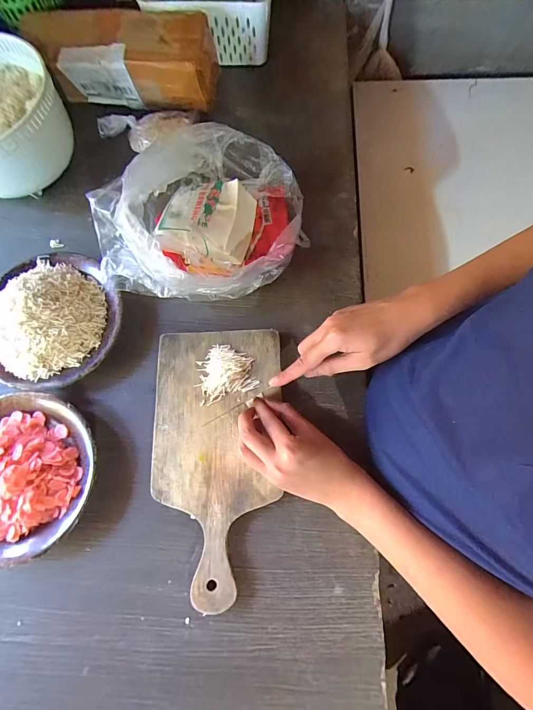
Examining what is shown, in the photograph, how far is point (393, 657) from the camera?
3.808ft

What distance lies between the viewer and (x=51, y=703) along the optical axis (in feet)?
1.159

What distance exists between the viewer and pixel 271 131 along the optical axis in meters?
0.559

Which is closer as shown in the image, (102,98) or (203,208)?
(203,208)

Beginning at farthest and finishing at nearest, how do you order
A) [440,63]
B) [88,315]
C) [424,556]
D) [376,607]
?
[440,63], [88,315], [376,607], [424,556]

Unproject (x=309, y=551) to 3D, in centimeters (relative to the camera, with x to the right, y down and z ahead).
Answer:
(5.0, 22.8, 38.7)

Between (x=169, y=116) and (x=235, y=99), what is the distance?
12.4 centimetres

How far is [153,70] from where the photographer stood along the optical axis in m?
0.475

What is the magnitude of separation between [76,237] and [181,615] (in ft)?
1.705

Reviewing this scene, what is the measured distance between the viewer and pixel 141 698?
13.98 inches

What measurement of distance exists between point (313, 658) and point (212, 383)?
32.1cm

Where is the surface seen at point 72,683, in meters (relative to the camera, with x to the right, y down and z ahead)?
(-0.208, 0.353, 0.358)

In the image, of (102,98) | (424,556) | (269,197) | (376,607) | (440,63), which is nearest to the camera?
(424,556)

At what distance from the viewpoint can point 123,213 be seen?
38.3cm

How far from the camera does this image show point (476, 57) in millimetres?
666

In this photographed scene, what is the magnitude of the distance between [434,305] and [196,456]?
317mm

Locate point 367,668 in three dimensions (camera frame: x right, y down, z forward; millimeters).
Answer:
(108, 335, 356)

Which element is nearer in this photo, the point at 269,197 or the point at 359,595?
the point at 359,595

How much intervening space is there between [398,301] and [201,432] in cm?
27.4

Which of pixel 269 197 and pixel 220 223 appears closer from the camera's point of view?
pixel 220 223

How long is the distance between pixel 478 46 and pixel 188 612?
1.056 metres

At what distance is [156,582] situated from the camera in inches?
15.11

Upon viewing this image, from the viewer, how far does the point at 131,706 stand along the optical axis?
13.92 inches
